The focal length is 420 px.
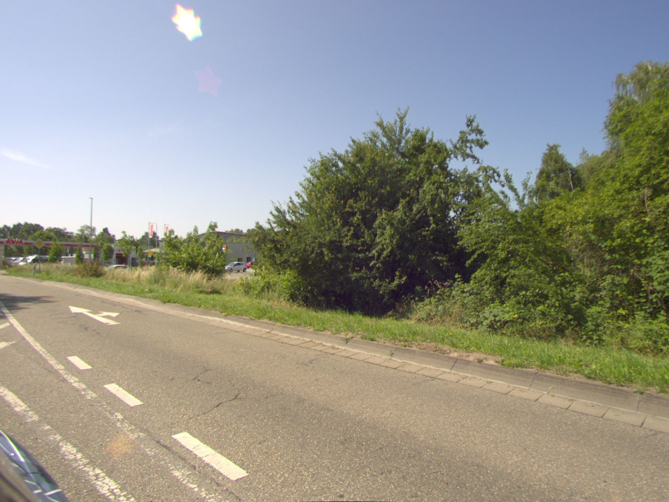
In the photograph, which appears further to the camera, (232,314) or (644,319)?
(232,314)

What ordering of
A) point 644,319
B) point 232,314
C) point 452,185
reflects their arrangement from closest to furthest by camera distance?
point 644,319
point 232,314
point 452,185

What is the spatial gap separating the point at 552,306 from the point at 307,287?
24.3ft

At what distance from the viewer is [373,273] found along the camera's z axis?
12.3 meters

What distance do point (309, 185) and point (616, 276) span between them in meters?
8.25

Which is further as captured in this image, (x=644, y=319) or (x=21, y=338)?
(x=21, y=338)

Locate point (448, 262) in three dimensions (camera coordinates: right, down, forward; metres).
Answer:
(3.13, 0.30, 11.27)

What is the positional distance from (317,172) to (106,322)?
6957mm

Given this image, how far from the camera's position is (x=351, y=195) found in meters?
12.0

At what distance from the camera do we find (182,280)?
23.6 metres

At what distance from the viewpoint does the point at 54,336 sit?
8807 mm

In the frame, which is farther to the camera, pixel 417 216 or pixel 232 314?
pixel 417 216

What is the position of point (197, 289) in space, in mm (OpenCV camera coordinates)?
(-6654, 1842, 20666)

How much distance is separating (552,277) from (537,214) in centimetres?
439

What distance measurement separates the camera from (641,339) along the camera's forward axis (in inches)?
263

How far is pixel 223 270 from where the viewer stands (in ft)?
89.9

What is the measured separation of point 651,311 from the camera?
7.41 m

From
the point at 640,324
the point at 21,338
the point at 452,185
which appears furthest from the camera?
the point at 452,185

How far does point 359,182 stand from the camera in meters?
12.1

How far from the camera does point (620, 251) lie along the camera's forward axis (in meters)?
7.84

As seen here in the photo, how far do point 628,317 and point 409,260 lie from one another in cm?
512

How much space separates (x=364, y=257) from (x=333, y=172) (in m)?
2.59

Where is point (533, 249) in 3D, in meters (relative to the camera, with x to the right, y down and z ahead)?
(4.14, -0.03, 8.54)
